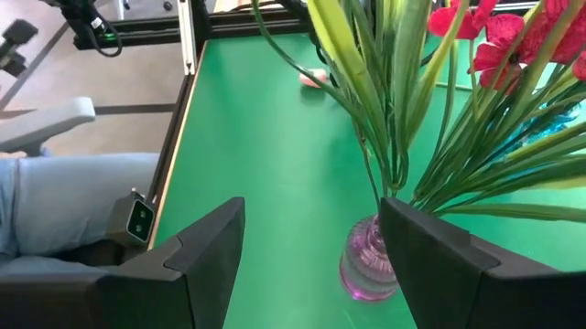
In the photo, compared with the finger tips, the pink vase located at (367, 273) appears lower.
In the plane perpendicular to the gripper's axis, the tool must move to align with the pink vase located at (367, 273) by 5.4 centimeters to the right and 12.3 centimeters down.
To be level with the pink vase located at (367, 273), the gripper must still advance 10.8 centimeters.
